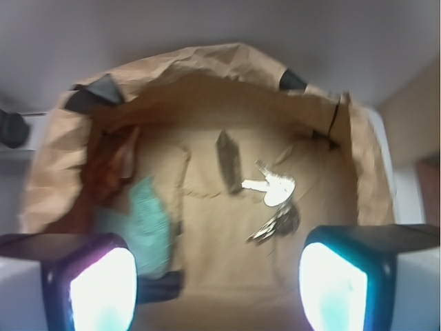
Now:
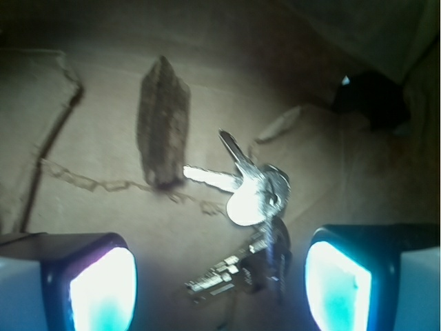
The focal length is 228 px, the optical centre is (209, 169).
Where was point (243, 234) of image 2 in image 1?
[274, 210]
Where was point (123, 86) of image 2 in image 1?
[207, 148]
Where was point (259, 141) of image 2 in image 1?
[276, 164]
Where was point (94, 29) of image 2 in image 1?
[188, 123]
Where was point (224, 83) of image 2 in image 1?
[254, 137]
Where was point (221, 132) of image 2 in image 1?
[256, 162]
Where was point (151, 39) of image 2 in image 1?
[215, 123]
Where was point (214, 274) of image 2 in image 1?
[263, 229]
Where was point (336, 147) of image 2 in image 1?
[317, 160]
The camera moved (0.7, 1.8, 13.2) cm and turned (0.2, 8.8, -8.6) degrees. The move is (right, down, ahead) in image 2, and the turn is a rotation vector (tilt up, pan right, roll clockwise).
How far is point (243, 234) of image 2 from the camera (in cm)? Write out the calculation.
Same point in image 1: (274, 210)
Lens distortion: small
With the camera's turn undone = (274, 210) rotated by (-0.2, -8.8, 8.6) degrees = (231, 216)
Shift in y = 216 - 234 = -18 px
Pixels from centre = 216 - 169 = 47 px
Depth = (focal length · move down - pixels from centre · move ahead) / shift = (228 · 1.8 - 47 · 13.2) / (-18) = (410.4 - 620.4) / (-18) = -210 / (-18) = 11.7 cm
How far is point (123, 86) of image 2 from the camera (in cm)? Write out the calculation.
Same point in image 1: (207, 148)
Lens distortion: small
With the camera's turn undone = (207, 148) rotated by (-0.2, -8.8, 8.6) degrees = (175, 146)
Shift in y = 146 - 86 = 60 px
Pixels from centre = 146 - 169 = -23 px
Depth = (focal length · move down - pixels from centre · move ahead) / shift = (228 · 1.8 - (-23) · 13.2) / 60 = (410.4 - (-303.6)) / 60 = 714 / 60 = 11.9 cm
